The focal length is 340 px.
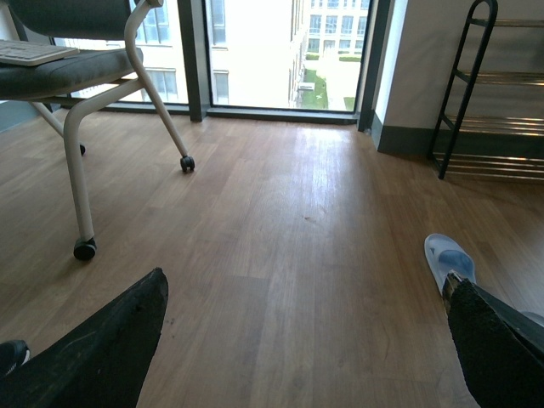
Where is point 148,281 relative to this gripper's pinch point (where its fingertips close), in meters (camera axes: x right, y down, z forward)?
(-0.041, -0.002, -0.013)

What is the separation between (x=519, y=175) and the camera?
3.883ft

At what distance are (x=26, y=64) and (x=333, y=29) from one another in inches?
50.96

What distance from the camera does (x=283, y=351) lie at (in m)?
0.622

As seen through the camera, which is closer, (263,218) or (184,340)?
(184,340)

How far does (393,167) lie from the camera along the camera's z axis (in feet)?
4.143

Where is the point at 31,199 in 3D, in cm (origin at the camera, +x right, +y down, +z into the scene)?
(-76.6, -2.8, 106.7)

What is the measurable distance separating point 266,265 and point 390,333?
30.8cm

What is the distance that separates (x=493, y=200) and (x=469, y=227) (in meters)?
0.203

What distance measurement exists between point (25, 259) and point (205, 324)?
50.7 cm

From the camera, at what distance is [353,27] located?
5.079ft

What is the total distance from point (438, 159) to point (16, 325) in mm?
1349

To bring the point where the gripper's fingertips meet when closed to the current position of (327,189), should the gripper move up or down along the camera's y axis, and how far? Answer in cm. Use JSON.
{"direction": "up", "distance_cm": 8.4}

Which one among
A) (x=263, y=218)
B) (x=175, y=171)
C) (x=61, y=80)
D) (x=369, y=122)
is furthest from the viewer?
(x=369, y=122)

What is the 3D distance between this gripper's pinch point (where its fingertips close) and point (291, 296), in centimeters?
65.2

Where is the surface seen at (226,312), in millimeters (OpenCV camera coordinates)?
(-93, 213, 693)

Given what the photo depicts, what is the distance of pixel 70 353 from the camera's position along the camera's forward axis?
65mm

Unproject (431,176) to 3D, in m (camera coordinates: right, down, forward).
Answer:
(0.564, -0.113, 1.193)

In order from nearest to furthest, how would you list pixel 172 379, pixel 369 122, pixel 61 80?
pixel 172 379, pixel 61 80, pixel 369 122

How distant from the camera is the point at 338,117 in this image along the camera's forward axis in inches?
65.55

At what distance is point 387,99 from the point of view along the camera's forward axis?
1.251 metres

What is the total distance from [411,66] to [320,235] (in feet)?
2.360

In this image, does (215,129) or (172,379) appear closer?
(172,379)

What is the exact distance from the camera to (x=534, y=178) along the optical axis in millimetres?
1162

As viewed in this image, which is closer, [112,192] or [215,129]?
[112,192]

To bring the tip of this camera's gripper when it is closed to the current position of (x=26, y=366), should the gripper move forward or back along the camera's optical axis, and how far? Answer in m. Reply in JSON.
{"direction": "back", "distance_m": 0.041}

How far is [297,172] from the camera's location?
1.227 m
